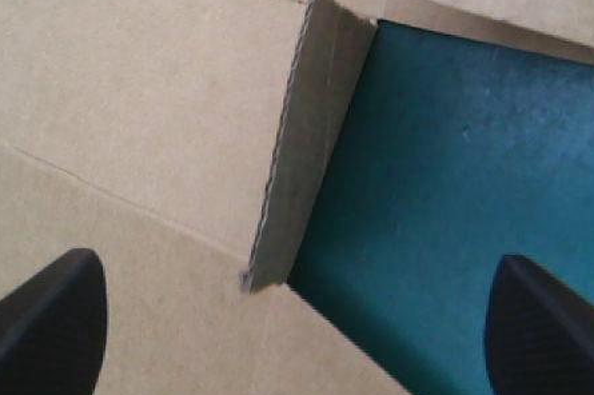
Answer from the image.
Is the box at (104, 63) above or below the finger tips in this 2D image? Above
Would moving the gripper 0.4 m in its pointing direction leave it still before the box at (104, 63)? No
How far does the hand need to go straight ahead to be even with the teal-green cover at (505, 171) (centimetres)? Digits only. 9.9
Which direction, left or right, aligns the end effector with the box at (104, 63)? left
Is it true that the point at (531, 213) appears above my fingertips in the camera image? Yes
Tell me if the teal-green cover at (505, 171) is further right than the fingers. Yes
